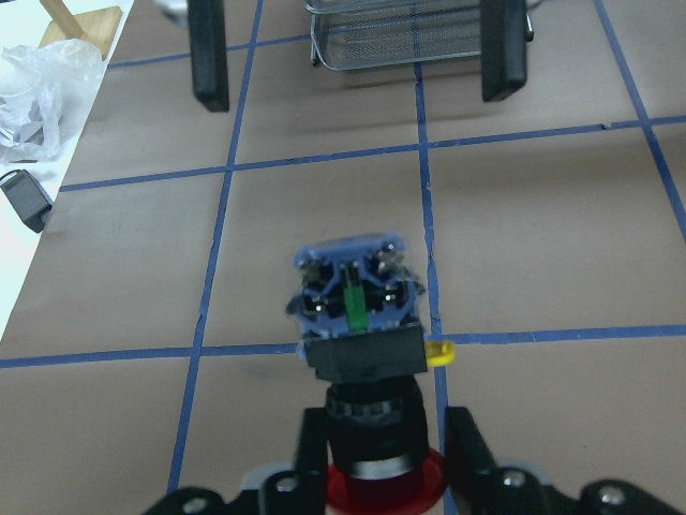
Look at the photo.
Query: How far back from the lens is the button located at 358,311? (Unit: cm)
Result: 13.2 centimetres
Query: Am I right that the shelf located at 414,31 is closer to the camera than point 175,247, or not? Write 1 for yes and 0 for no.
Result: 0
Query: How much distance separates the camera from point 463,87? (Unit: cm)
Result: 61.4 centimetres
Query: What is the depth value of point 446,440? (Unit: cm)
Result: 15.1 centimetres
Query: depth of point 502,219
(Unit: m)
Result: 0.512 metres
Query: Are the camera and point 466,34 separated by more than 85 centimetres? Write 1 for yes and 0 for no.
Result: 0
